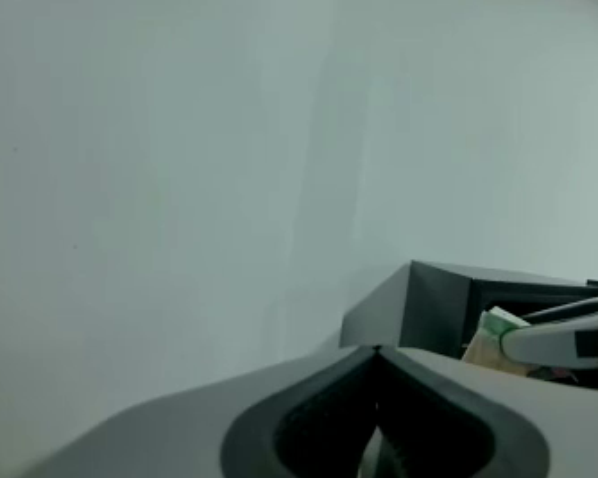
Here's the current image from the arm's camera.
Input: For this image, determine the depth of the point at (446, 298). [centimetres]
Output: 43.7cm.
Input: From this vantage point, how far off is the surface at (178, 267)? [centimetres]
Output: Around 30.2cm.
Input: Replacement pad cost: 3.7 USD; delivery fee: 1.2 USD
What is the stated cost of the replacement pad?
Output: 3.7 USD
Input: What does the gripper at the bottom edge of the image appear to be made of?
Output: It appears to be plastic.
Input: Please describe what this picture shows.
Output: A gripper with dark, angled jaws is seen at the bottom edge before a plain pale surface, with an open, dark-fronted box-like object holding assorted items at the right.
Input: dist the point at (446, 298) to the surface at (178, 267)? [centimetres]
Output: Somewhere around 42.7cm.
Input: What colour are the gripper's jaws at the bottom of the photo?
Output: Black or dark grey.
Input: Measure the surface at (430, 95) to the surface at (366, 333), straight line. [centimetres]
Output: Straight line: 73.4cm.
